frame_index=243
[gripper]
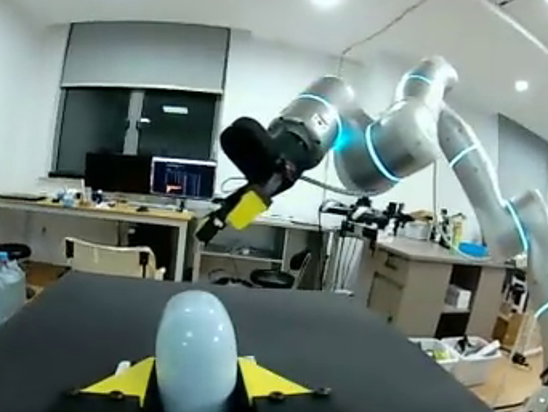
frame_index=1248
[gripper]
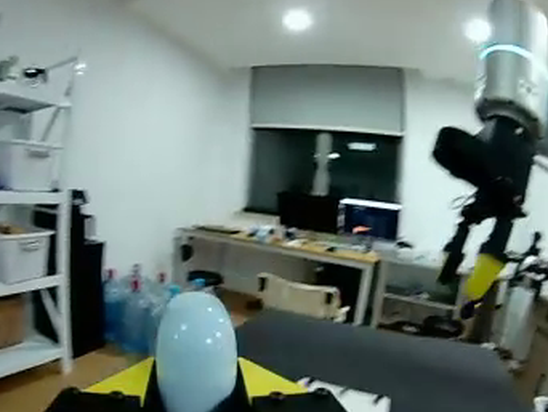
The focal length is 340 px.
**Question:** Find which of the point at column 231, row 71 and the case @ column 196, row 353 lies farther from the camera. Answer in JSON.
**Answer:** {"estimate": "point at column 231, row 71"}

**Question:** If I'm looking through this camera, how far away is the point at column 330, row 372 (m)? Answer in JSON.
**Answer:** {"estimate_m": 0.56}

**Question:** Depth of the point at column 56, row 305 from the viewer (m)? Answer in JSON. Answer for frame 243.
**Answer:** {"estimate_m": 0.46}

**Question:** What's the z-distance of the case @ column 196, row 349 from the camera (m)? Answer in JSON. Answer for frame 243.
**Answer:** {"estimate_m": 0.08}

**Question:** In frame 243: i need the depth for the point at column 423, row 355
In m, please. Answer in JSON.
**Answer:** {"estimate_m": 0.49}

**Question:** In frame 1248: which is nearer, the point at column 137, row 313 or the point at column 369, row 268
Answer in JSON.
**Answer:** {"estimate": "point at column 137, row 313"}

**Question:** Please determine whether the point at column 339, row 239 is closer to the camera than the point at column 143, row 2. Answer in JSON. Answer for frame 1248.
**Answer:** {"estimate": false}

